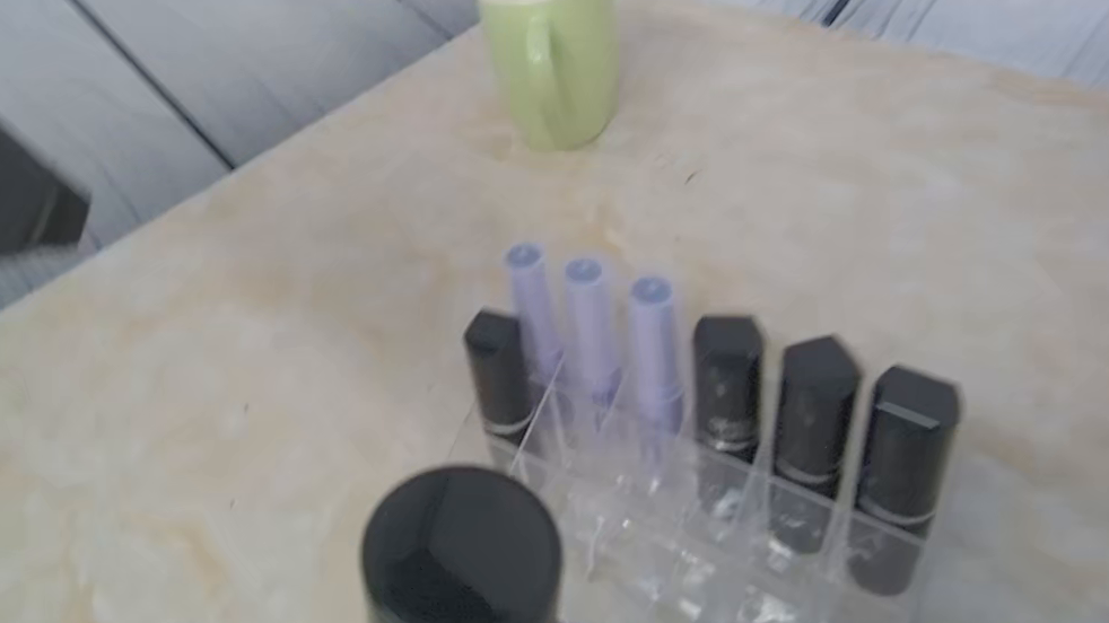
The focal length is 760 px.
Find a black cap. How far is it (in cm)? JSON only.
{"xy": [821, 377], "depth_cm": 20.5}
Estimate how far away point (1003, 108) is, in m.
0.395
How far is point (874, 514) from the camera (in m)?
0.217
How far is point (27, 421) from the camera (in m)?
0.393
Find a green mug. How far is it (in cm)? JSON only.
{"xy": [542, 52], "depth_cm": 42.2}
